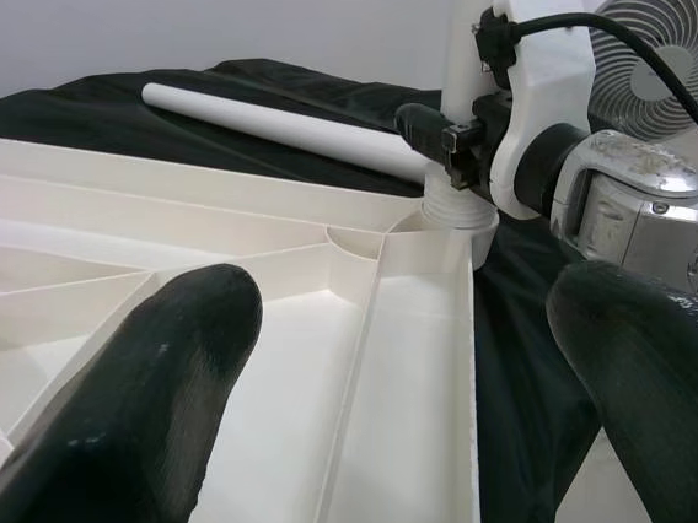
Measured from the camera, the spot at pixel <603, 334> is 0.083 m away.
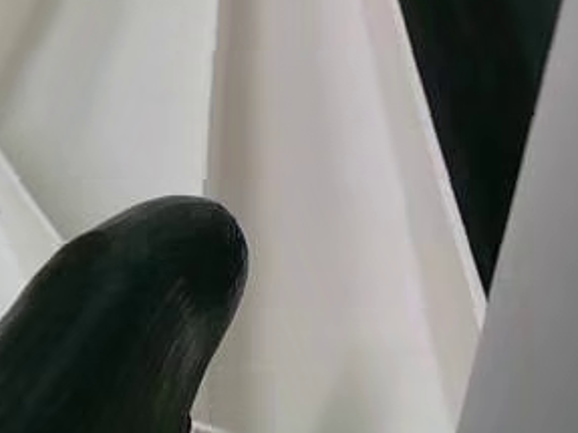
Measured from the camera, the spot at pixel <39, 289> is 0.078 m away.
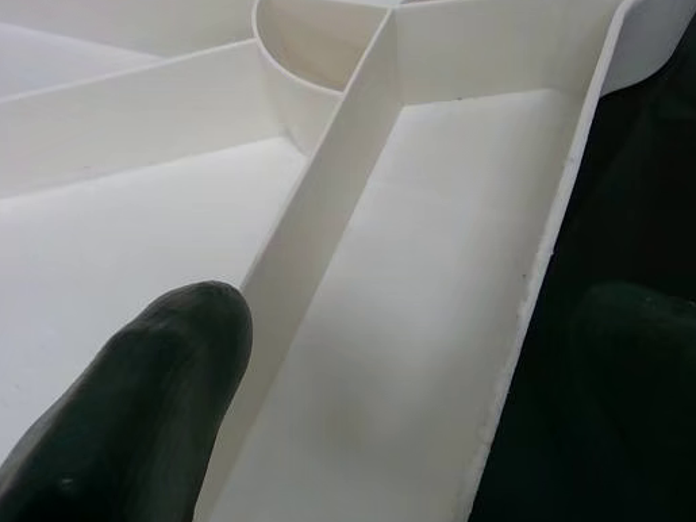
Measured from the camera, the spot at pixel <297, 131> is 0.208 m away.
